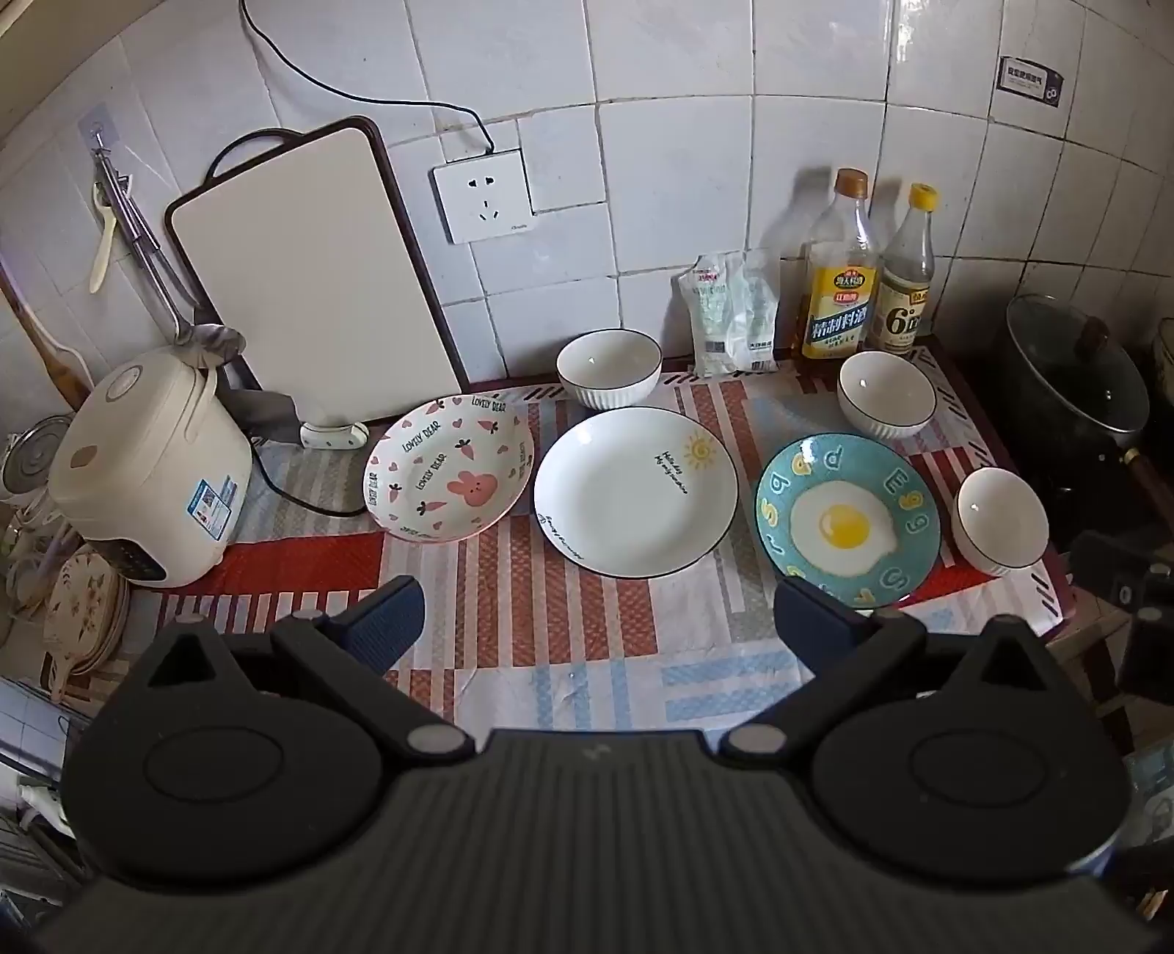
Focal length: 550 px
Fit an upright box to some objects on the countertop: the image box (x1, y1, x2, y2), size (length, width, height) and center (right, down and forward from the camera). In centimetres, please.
white ribbed bowl: [951, 467, 1049, 577], [13.4, 11.1, 6.1], [41.4, 6.0, 45.1] cm
white plate: [534, 407, 738, 578], [19.5, 19.1, 2.6], [5.2, 1.5, 55.7] cm
white ribbed bowl: [837, 351, 937, 440], [12.5, 12.0, 6.0], [34.1, -7.8, 55.9] cm
pink bear plate: [364, 395, 535, 543], [19.2, 17.5, 2.3], [-15.7, -1.1, 60.7] cm
white ribbed bowl: [556, 329, 663, 410], [12.0, 11.6, 6.6], [2.3, -11.2, 62.5] cm

